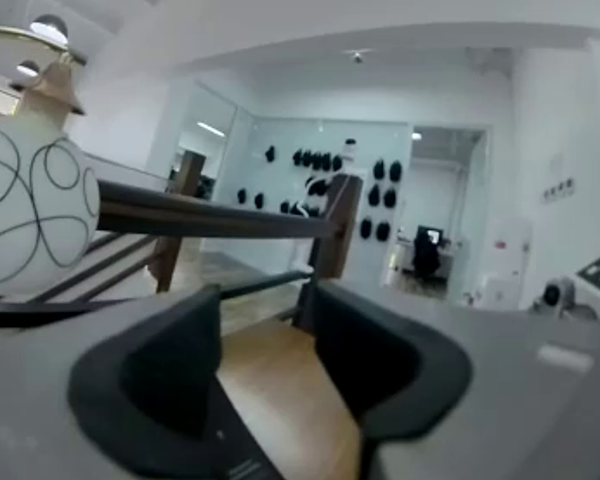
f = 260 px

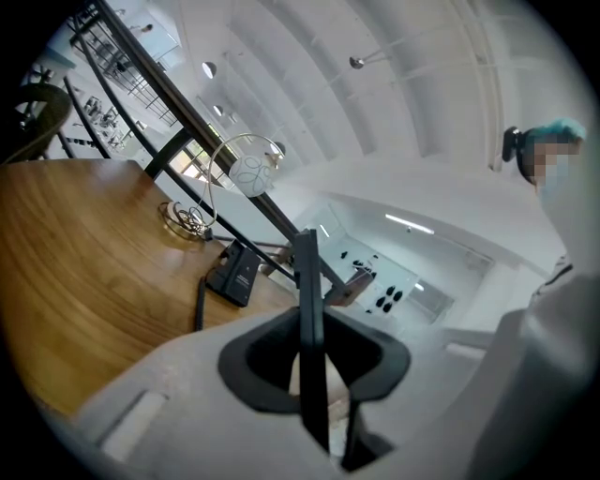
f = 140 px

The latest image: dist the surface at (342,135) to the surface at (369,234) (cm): 307
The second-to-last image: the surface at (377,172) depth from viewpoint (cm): 360
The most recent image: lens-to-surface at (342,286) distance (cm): 135
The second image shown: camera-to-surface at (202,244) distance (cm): 48
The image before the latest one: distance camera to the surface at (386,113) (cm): 334
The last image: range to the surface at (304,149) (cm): 494
